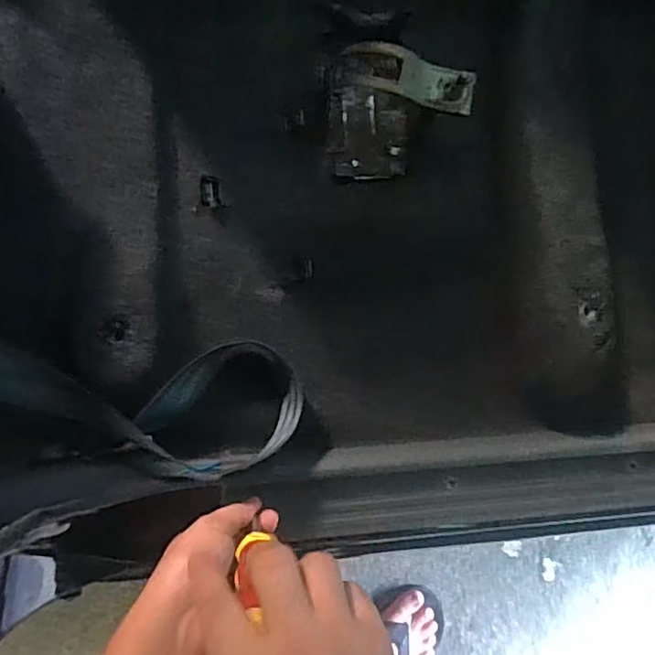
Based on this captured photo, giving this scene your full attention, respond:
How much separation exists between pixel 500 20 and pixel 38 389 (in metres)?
0.50

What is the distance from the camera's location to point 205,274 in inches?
21.72

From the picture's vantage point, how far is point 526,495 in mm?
594

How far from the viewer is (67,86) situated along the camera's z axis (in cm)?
53.6

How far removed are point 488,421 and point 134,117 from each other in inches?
16.73

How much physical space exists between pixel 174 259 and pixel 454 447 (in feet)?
1.02

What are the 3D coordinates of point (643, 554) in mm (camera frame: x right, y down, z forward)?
(576, 414, 1082)

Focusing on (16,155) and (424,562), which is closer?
(16,155)

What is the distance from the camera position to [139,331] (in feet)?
1.65

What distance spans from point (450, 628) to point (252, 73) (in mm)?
941

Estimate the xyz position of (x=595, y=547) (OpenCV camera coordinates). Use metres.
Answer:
(0.484, 0.398, 1.074)

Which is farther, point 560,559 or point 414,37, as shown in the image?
point 560,559

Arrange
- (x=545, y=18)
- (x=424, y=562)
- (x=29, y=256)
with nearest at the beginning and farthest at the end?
(x=545, y=18)
(x=29, y=256)
(x=424, y=562)

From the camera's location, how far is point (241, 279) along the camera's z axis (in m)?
0.56

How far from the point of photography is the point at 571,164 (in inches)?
21.17

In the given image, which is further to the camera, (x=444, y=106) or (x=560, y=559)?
(x=560, y=559)

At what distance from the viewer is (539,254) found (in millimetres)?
530

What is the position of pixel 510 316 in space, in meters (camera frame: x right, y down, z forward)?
(0.168, -0.010, 0.548)

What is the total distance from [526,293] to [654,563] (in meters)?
0.83

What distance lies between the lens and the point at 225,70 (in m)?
0.55

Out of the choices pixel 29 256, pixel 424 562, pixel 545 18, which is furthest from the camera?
pixel 424 562

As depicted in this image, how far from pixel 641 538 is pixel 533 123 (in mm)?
881

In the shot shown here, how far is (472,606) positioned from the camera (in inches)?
40.91
